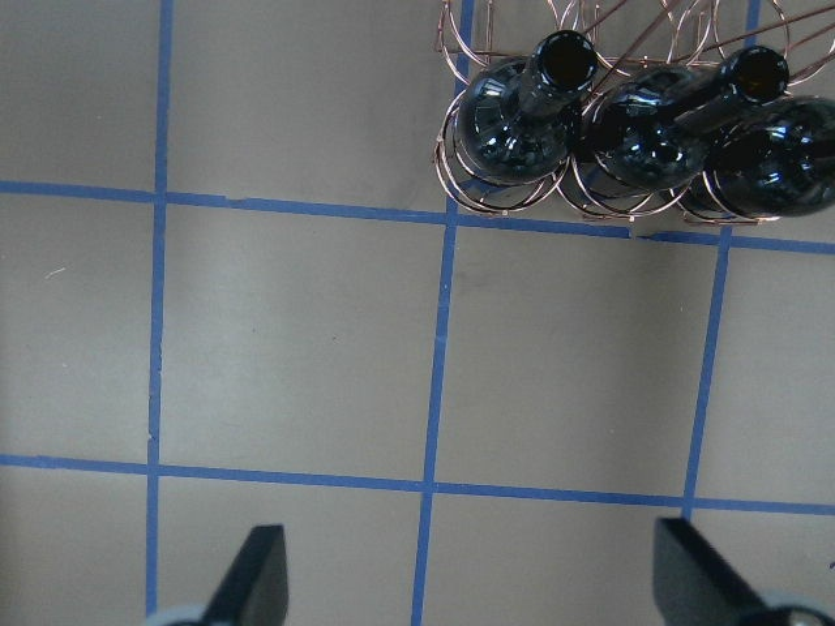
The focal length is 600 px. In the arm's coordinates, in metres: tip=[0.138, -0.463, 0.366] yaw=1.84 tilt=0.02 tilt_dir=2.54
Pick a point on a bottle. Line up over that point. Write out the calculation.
Bottle: pixel (517, 124)
Going straight down, the gripper lands at: (428, 346)
Error right in the picture ≈ 0.045 m
Error up in the picture ≈ 0.146 m
Picture right, in the arm's axes = (cos(yaw), sin(yaw)) = (cos(1.84), sin(1.84)) = (-0.266, 0.964)
Picture up, in the arm's axes = (-sin(yaw), cos(yaw)) = (-0.964, -0.266)
Move = error right · picture right + error up · picture up = 0.045 · (-0.266, 0.964) + 0.146 · (-0.964, -0.266) = (-0.153, 0.005) m
New position = tip + move = (0.138, -0.463) + (-0.153, 0.005) = (-0.015, -0.458) m
Length of the move = √((-0.153)² + 0.005²) = 0.153 m
Lined up already (within 0.02 m)? 0.153 ≥ 0.02, so no
